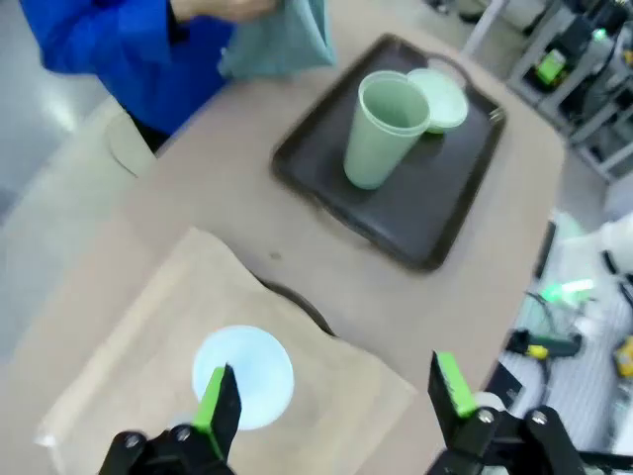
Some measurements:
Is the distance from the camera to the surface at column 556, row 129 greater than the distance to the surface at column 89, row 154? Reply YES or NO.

YES

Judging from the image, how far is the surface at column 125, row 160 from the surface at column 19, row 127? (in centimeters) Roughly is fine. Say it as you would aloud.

eighty centimetres

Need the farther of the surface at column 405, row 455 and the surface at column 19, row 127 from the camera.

the surface at column 19, row 127

